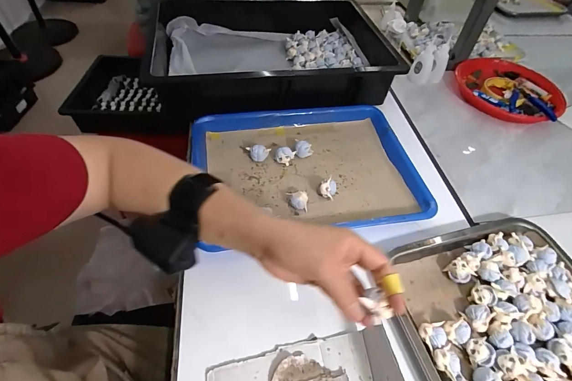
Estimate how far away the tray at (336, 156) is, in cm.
48.1
